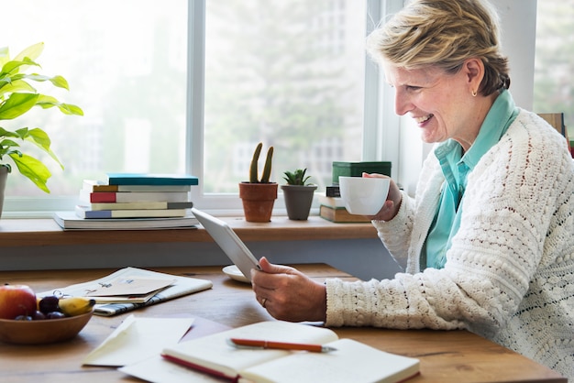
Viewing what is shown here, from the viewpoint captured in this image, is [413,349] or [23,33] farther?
[23,33]

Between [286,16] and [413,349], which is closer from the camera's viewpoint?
[413,349]

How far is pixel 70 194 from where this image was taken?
2.16 meters

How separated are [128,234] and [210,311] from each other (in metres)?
0.59

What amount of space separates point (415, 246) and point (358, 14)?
1.00 m

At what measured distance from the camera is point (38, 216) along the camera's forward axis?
2.11 meters

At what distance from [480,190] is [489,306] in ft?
0.82

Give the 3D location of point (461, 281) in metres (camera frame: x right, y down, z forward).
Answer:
(0.33, 0.17, 1.27)

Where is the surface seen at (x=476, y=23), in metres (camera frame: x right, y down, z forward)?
(0.43, -0.38, 1.53)

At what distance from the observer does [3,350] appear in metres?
1.13

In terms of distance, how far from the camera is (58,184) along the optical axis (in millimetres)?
2145

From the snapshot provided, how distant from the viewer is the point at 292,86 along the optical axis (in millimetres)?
2340

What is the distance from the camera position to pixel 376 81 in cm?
246

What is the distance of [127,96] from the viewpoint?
2.19 m

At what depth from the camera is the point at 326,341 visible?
115 centimetres

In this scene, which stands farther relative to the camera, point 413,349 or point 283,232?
point 283,232

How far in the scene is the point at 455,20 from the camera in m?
1.53

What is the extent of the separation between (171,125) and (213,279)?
68 centimetres

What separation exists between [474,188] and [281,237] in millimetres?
748

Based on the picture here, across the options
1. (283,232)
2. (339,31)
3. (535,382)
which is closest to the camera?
(535,382)

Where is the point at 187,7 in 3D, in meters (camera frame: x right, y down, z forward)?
(-0.33, -0.61, 2.21)

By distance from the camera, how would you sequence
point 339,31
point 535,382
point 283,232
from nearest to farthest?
1. point 535,382
2. point 283,232
3. point 339,31

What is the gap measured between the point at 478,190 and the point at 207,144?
3.64ft
